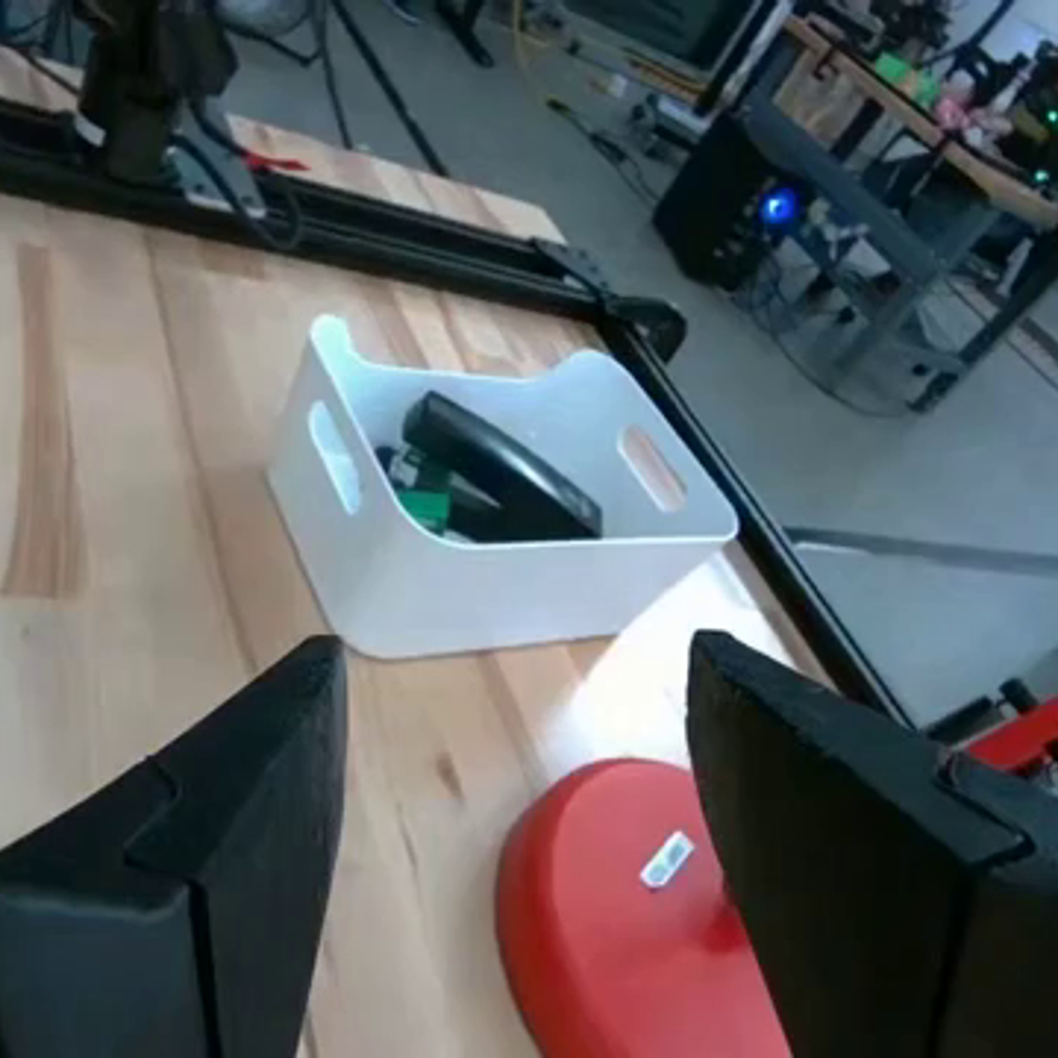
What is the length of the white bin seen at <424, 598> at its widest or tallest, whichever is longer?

21.8 centimetres

